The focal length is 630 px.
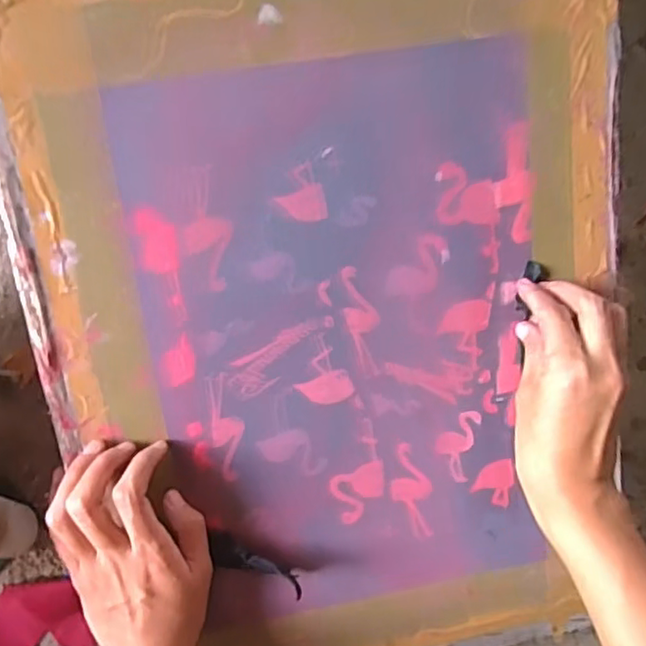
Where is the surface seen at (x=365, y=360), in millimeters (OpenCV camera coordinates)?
(25, 25, 386)

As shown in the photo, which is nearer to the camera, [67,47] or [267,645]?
[67,47]

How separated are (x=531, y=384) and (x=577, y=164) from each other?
5.37 inches

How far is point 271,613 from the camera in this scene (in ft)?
1.267

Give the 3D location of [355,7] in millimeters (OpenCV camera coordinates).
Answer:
(17, -166, 365)

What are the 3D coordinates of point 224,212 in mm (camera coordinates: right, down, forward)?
(-55, -59, 360)

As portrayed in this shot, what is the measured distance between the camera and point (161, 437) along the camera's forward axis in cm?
36.7

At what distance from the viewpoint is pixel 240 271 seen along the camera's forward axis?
1.201 feet

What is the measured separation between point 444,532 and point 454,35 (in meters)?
0.298

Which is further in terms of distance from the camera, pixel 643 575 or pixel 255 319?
pixel 255 319

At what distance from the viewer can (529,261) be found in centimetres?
40.0

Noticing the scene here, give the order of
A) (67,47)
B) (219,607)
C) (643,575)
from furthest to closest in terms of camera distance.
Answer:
(219,607) → (67,47) → (643,575)

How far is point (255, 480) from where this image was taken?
381 mm

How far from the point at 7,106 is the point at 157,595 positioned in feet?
0.895

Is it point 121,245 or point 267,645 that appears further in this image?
point 267,645

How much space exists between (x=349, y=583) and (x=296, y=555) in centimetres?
4.1

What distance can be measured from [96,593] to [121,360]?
13.6 centimetres

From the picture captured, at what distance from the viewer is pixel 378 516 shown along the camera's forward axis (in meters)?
0.397

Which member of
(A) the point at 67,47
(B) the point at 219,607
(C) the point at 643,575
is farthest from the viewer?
(B) the point at 219,607

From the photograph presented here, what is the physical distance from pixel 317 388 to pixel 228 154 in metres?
0.141

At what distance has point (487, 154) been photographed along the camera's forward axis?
0.384 metres

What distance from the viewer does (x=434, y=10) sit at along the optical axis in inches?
14.65

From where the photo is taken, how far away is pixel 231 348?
1.214 feet
